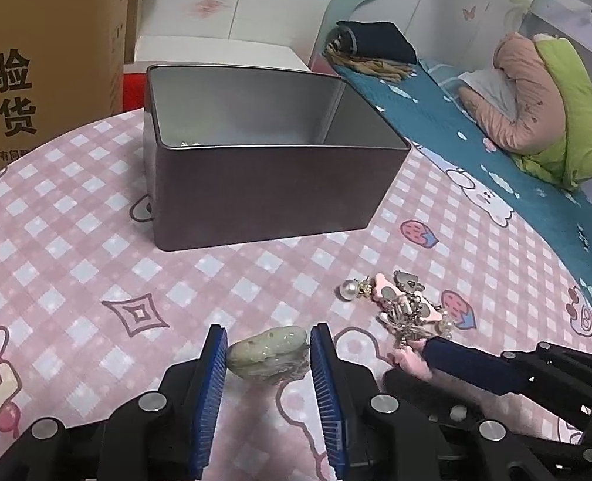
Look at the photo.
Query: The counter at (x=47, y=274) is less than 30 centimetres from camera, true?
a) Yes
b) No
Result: a
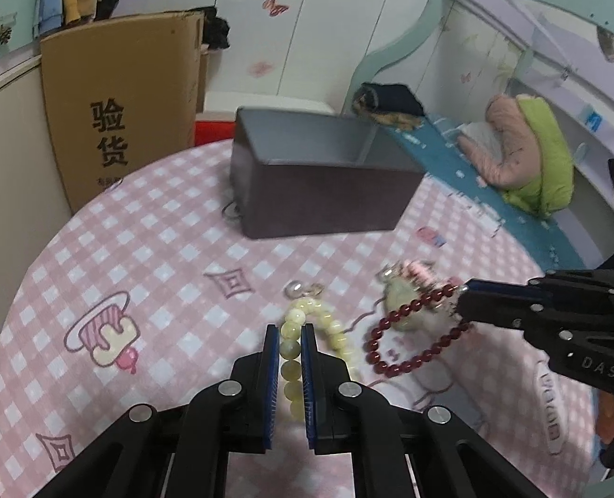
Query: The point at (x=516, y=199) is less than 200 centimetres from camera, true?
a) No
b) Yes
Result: b
